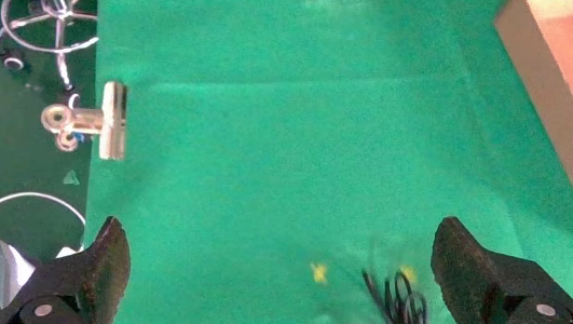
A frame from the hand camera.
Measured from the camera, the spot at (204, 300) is 0.324 m away.
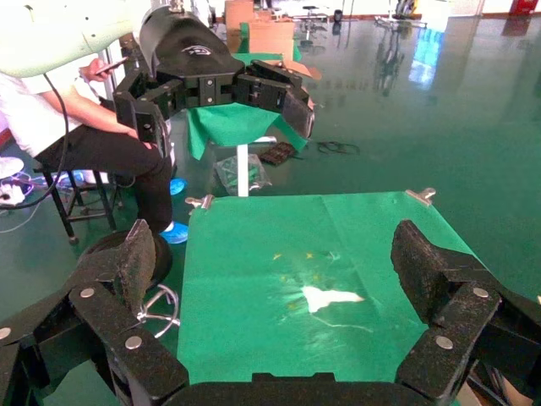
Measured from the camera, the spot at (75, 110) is 1.298 m away.
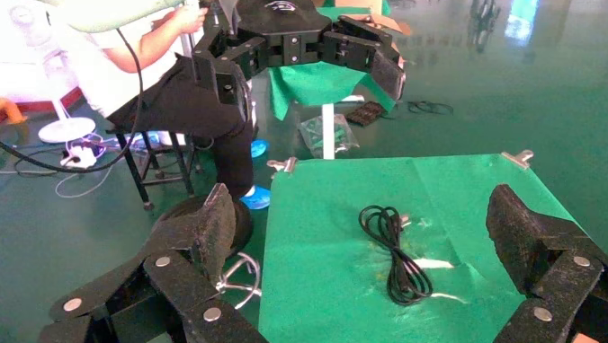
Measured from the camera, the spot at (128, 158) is 1.721 m away.
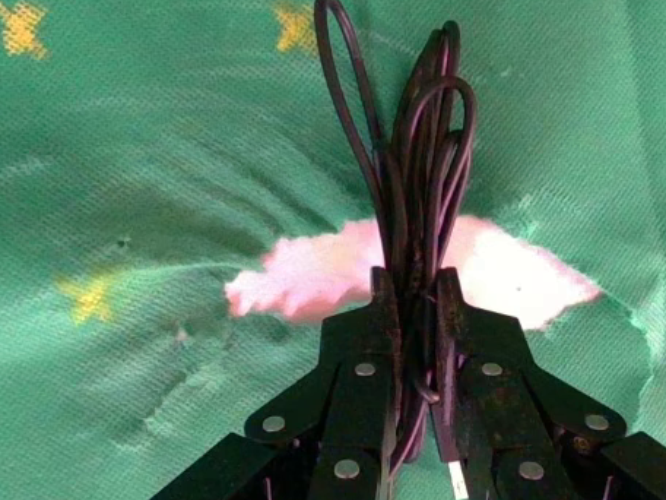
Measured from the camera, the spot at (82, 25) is 0.156 m away.
